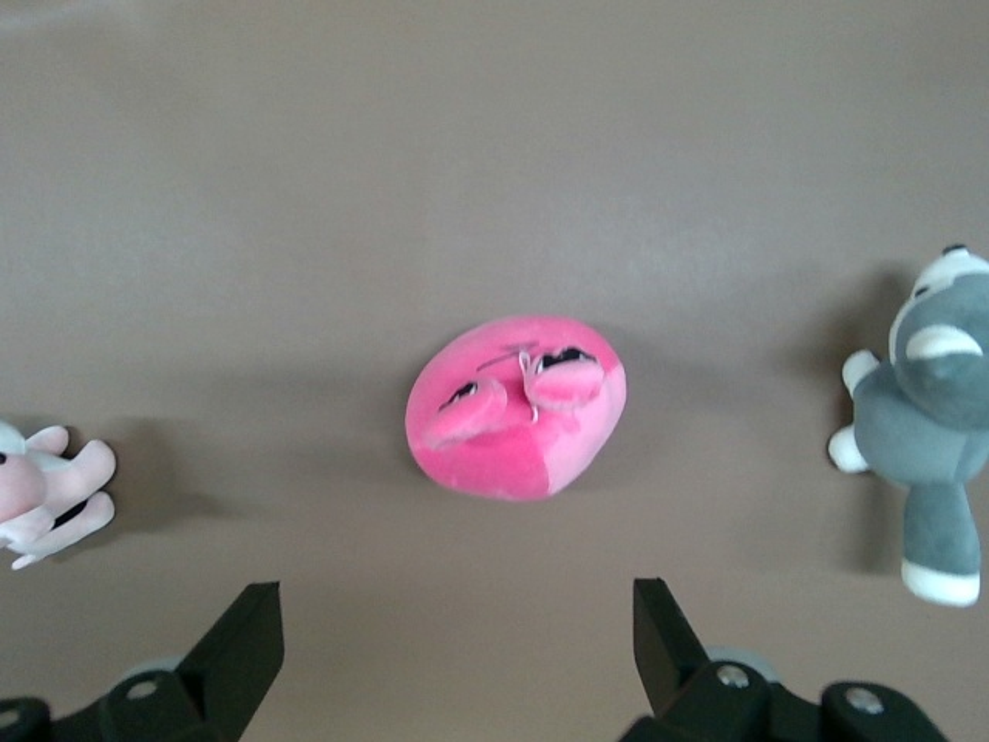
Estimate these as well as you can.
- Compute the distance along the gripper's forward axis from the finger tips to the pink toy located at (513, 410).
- 26.1 cm
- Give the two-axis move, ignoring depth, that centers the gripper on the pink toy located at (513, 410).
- 2.4 cm to the right and 0.4 cm up
